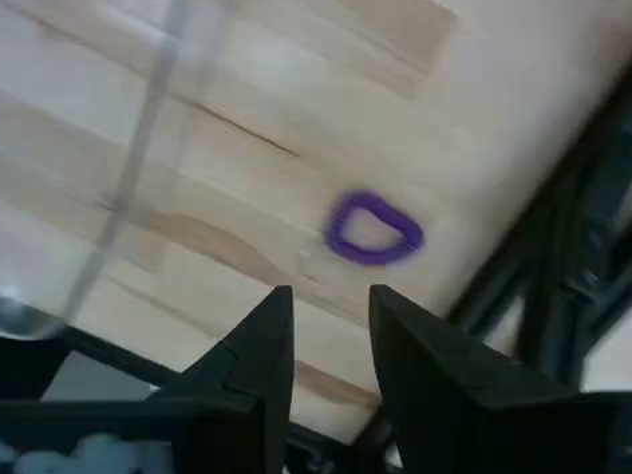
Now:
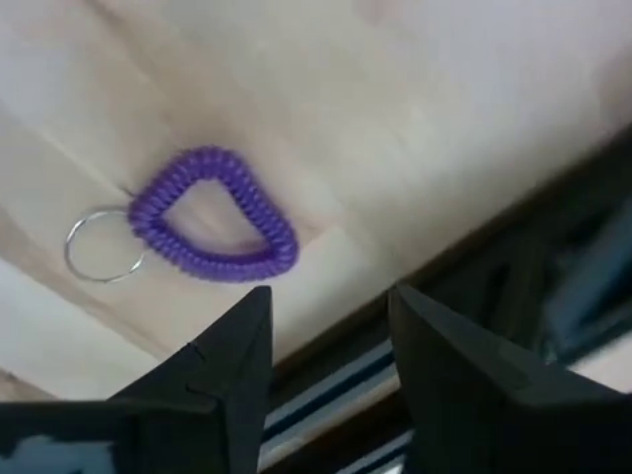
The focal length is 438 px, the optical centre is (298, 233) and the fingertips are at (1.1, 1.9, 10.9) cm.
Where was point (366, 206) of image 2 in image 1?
[457, 195]
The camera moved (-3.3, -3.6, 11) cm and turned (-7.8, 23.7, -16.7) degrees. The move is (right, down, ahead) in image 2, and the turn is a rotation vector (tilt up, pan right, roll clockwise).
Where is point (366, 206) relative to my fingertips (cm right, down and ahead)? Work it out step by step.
In image 1: (457, 195)
Lens distortion: small
Corrected for the turn = (457, 195) rotated by (7.8, -23.7, 16.7) degrees = (285, 158)
Shift in x = 285 - 366 = -81 px
Pixels from centre = 285 - 298 = -13 px
Depth = (focal length * move right - pixels from centre * move ahead) / shift = (438 * (-3.3) - (-13) * 11) / (-81) = (-1445.4 - (-143)) / (-81) = -1302.4 / (-81) = 16.1 cm
Right of the camera = (x - centre x) * depth / focal length = (366 - 298) * 16.1 / 438 = 2.5 cm
Down from the camera = (y - centre y) * depth / focal length = (206 - 233) * 16.1 / 438 = -1.0 cm
From the fingertips = (right, down, depth) - fingertips = (2.5, -1.0, 16.1) - (1.1, 1.9, 10.9) = (1.4, -2.9, 5.2) cm
Between the fingers? no
